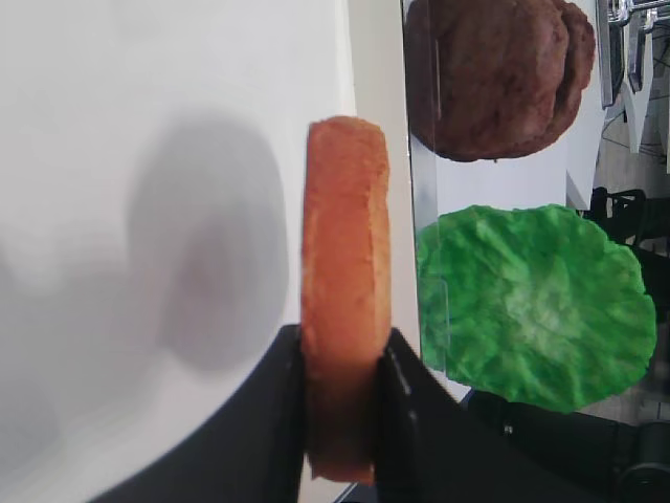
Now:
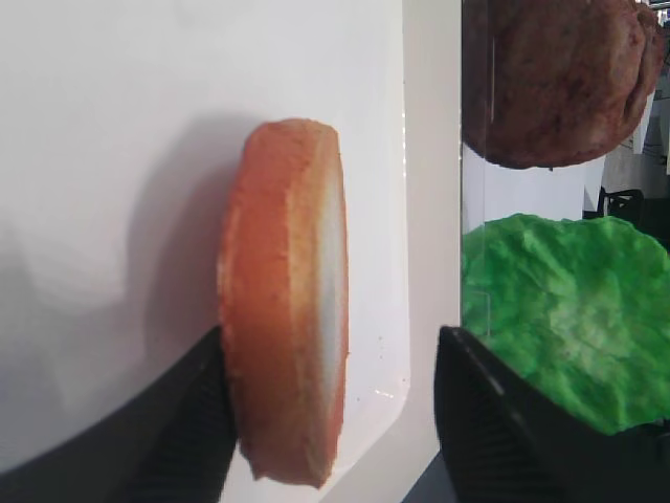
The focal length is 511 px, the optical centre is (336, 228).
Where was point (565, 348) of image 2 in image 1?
[522, 331]
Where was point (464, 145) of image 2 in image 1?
[413, 141]
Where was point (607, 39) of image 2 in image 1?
[533, 37]
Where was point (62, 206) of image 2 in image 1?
[13, 196]
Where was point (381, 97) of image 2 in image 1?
[330, 99]
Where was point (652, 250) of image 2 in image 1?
[594, 235]
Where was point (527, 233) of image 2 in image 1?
[480, 222]
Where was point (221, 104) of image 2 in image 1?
[165, 105]
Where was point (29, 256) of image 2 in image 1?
out of view
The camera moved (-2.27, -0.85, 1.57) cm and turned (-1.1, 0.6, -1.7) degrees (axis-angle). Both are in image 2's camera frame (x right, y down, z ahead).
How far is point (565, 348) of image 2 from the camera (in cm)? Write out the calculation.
Same point in image 1: (522, 331)
Lens distortion: small
Without the rotation = (522, 331) rotated by (1.1, -0.6, 1.7) degrees = (512, 326)
Parallax in x = 512 − 565 = -53 px
Pixels from centre = 512 − 336 = 176 px
Depth = (focal length × move right − pixels from centre × move ahead) / parallax = (511 × (-2.27) − 176 × 1.57) / (-53) = (-1159.97 − 276.32) / (-53) = -1436.29 / (-53) = 27.1 cm
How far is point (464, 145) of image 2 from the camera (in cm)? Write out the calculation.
Same point in image 1: (413, 141)
Lens distortion: small
Without the rotation = (413, 141) rotated by (1.1, -0.6, 1.7) degrees = (410, 133)
Parallax in x = 410 − 464 = -54 px
Pixels from centre = 410 − 336 = 74 px
Depth = (focal length × move right − pixels from centre × move ahead) / parallax = (511 × (-2.27) − 74 × 1.57) / (-54) = (-1159.97 − 116.18) / (-54) = -1276.15 / (-54) = 23.6 cm
